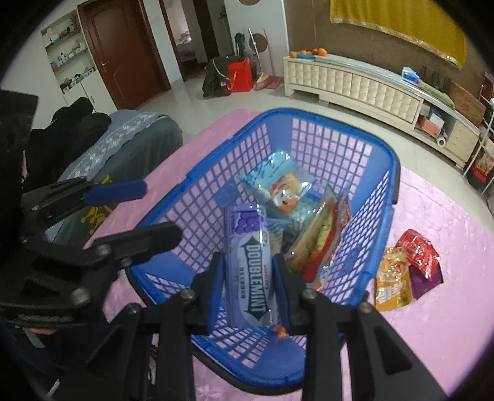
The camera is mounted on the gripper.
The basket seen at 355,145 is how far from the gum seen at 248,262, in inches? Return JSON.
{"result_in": 7.5}
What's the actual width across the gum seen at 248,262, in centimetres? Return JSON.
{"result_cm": 2.8}
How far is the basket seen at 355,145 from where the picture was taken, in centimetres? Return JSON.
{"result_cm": 19.5}
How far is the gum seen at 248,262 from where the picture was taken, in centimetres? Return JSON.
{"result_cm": 10.8}
